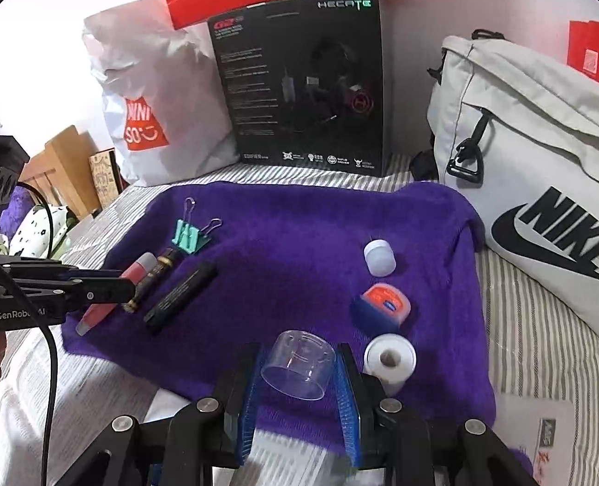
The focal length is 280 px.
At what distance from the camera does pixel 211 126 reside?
1.218 ft

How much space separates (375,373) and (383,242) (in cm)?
11.3

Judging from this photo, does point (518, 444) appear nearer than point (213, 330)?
Yes

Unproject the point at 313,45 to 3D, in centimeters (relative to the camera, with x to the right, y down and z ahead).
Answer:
(1.5, -22.2, 26.1)

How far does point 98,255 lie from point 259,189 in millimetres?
246

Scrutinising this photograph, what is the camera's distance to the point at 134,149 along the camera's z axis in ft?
1.165

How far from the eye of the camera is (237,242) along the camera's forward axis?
0.916ft

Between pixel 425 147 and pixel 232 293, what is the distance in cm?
33.5

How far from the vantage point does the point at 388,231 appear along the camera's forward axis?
25.4 centimetres

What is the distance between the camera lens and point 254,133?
37.7 cm

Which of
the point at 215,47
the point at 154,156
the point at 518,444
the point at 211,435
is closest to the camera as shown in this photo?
the point at 211,435

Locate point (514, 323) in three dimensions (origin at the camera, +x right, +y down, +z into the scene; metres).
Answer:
(0.176, 0.059, 0.175)

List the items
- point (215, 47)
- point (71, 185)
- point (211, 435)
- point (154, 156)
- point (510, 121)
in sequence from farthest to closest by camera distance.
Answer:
point (71, 185)
point (154, 156)
point (215, 47)
point (510, 121)
point (211, 435)

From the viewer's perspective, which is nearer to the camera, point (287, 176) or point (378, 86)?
point (378, 86)

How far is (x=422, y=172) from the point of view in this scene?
1.100 feet

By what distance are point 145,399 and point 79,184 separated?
835 millimetres

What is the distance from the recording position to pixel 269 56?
287 mm

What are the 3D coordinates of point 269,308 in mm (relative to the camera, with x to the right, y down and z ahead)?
(-23, 51, 215)

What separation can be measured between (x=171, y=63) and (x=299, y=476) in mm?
434

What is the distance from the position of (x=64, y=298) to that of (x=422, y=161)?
1.285ft

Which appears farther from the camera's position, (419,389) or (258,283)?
(258,283)

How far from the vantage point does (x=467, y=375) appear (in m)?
0.130

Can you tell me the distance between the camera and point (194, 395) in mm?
136
